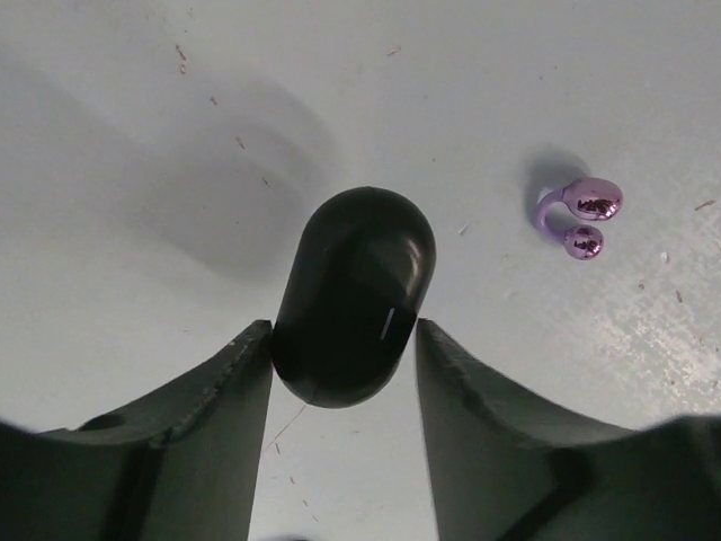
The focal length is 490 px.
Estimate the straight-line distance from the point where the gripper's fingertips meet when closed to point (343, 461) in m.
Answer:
0.091

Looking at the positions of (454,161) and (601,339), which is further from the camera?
(601,339)

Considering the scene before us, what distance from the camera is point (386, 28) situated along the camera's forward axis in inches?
5.81

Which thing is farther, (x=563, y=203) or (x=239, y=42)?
(x=563, y=203)

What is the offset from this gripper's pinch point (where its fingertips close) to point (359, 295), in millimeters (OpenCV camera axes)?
(4, -12, -18)

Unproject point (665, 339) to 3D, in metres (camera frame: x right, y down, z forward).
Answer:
(0.125, 0.029, 0.200)

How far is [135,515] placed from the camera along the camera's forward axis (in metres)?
0.059

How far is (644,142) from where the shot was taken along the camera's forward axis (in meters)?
0.168

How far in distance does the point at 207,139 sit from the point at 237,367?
0.283 feet

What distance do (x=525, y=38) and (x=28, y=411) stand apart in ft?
0.754

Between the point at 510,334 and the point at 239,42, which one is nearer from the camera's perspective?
the point at 239,42

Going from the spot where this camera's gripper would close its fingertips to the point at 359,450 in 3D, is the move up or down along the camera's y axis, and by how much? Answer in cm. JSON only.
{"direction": "down", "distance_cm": 5.9}

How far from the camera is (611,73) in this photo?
0.158m

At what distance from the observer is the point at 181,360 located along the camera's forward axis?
0.613 ft

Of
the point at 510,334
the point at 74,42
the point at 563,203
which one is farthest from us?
the point at 510,334

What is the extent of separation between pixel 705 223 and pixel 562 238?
56 millimetres

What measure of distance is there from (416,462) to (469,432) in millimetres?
143

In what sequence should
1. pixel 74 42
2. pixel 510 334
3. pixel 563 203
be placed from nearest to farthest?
1. pixel 74 42
2. pixel 563 203
3. pixel 510 334

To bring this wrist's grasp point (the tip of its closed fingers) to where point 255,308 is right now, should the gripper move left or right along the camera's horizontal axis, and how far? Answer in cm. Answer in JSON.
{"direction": "left", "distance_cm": 3.5}

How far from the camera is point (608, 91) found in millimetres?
160

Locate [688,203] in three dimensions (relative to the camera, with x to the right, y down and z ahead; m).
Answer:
(0.119, -0.024, 0.178)

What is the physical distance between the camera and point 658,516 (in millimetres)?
39

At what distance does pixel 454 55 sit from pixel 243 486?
136 millimetres

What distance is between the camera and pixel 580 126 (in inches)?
6.45

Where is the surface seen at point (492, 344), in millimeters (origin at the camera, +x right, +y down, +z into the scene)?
(53, 30, 195)

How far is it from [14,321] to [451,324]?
16.4 centimetres

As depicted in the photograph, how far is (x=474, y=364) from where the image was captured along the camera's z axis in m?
0.105
